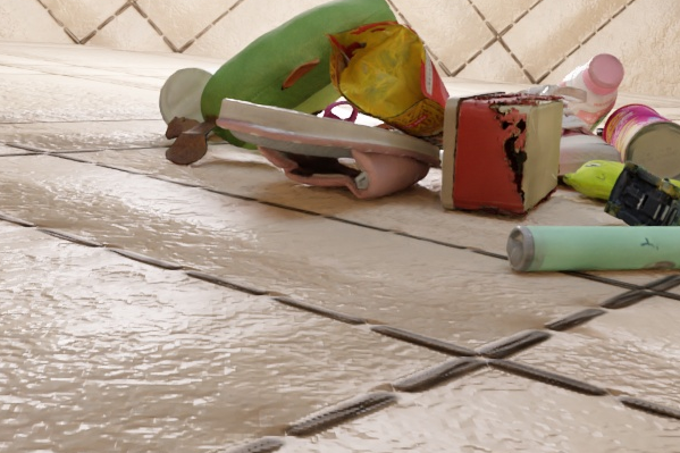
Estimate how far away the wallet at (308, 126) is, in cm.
101.7
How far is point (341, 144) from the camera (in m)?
0.76
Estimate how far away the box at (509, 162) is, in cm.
82.2
